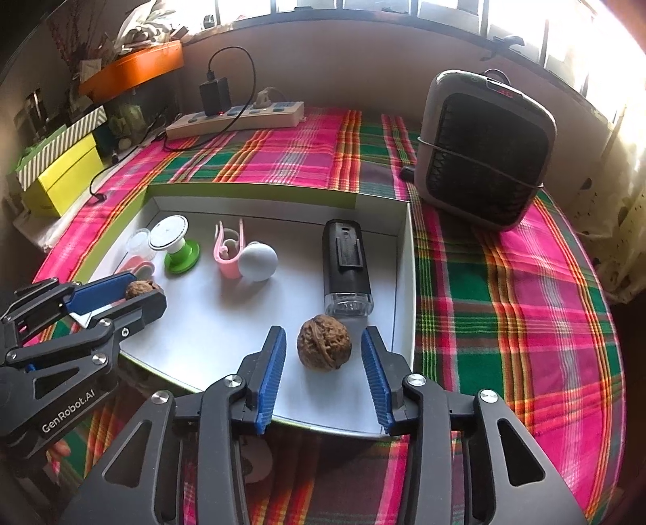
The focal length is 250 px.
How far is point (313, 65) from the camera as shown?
0.361 metres

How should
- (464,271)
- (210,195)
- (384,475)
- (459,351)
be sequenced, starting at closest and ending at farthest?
(384,475), (459,351), (464,271), (210,195)

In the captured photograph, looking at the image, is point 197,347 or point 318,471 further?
point 197,347

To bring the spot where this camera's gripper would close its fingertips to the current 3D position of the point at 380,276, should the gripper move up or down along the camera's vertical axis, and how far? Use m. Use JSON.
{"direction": "up", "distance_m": 0.033}

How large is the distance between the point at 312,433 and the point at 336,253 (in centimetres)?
10.5

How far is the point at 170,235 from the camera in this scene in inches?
5.85

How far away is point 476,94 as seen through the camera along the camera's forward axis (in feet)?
0.390

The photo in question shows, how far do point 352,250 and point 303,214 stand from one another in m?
0.058

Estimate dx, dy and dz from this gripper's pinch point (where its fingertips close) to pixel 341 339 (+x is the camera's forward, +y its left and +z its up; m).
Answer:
(-0.012, -0.009, 0.003)

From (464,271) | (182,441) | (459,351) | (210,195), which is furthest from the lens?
(210,195)

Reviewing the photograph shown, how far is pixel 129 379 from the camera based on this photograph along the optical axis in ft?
0.368

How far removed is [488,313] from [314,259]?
0.434 ft

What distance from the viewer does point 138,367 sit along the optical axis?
0.391ft

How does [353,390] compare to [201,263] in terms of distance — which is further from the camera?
[201,263]

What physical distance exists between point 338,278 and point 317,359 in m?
0.047

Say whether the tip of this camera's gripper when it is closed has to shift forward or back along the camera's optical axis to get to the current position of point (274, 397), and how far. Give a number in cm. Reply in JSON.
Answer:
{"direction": "back", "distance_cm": 4.1}

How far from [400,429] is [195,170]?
0.322 m

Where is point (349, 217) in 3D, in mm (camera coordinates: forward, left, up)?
(182, -21, 40)

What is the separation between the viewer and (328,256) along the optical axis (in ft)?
0.509

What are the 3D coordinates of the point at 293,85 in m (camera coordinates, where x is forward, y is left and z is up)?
(0.400, 0.055, 0.376)

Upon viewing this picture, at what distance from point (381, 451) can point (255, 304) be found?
11.5 centimetres

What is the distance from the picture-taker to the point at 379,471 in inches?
3.73

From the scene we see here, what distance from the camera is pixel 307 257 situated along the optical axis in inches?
6.90

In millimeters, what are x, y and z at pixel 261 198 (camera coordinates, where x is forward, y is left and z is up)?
(185, 46, 56)

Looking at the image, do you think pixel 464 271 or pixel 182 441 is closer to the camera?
pixel 182 441

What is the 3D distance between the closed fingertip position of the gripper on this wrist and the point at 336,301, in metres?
0.022

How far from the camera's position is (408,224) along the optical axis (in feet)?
0.496
